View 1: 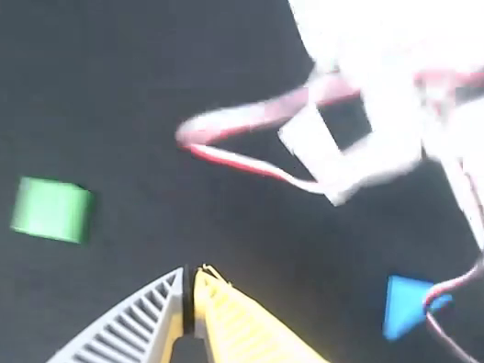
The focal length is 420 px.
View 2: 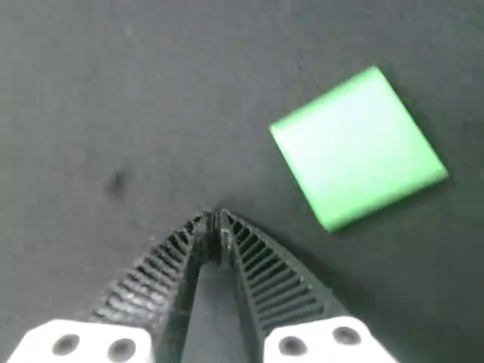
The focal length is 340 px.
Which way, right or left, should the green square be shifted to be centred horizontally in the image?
left

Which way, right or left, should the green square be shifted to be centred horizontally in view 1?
right

